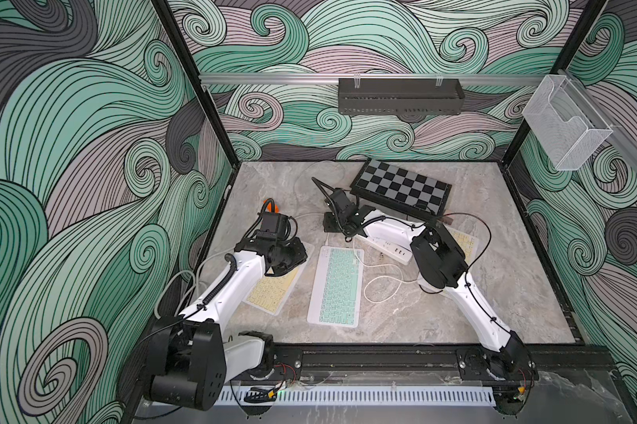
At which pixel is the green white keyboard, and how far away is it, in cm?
(336, 300), 85.5 cm
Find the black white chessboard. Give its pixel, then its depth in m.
(377, 180), 1.121 m
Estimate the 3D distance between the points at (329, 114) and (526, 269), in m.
0.875
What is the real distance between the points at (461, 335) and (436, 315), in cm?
7.9
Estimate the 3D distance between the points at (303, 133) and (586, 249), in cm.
105.0
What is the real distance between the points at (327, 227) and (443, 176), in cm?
55.2
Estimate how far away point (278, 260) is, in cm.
65.7
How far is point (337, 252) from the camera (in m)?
0.961
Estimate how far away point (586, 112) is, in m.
0.815
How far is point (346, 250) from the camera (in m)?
0.966
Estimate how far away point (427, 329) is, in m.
0.811
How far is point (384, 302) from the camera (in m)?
0.861
